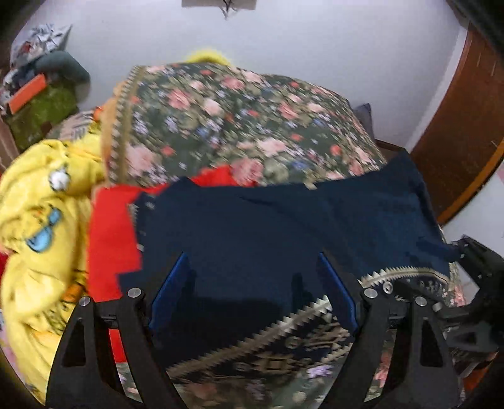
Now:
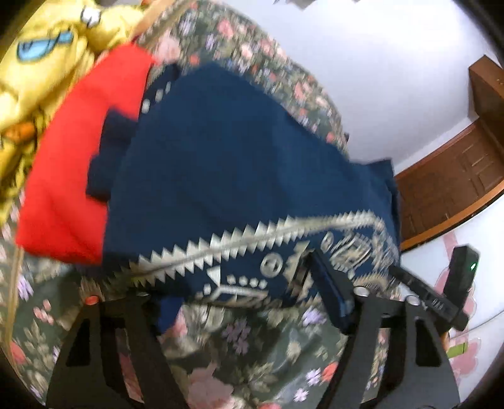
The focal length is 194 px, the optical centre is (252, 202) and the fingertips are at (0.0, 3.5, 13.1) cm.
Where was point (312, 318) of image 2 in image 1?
[318, 372]
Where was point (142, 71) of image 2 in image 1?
[124, 213]
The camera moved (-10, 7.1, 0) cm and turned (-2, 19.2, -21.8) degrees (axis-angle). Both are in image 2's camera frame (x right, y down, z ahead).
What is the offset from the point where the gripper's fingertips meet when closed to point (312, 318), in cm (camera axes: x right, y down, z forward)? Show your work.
Same point in image 1: (318, 372)
Lens distortion: too large to triangulate
Depth ≈ 14.1 cm
Right of the camera ≈ 5.2 cm
Down from the camera ≈ 10.1 cm
From the fingertips = (right, down, depth) − fingertips = (5.2, 10.1, 14.1) − (0.0, 3.5, 13.1) = (5.2, 6.6, 1.0) cm
Between the fingers? no
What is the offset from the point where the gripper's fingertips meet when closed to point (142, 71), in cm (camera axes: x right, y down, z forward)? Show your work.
Same point in image 1: (124, 213)
Lens distortion: large, but it has little effect on this depth
With the camera's turn undone = (124, 213) rotated by (2, -19.2, 21.8) degrees = (9, 127)
Shift in x = 9 − 142 = -133 px
Pixels from centre = 9 − 252 = -243 px
Depth = (focal length × move right − pixels from centre × move ahead) / shift = (194 × (-10) − (-243) × 0) / (-133) = (-1940 − 0) / (-133) = -1940 / (-133) = 14.6 cm
Right of the camera ≈ -11.7 cm
Down from the camera ≈ -14.0 cm
From the fingertips = (right, down, depth) − fingertips = (-11.7, -14.0, 14.6) − (0.0, 3.5, 13.1) = (-11.7, -17.5, 1.5) cm
Between the fingers? no
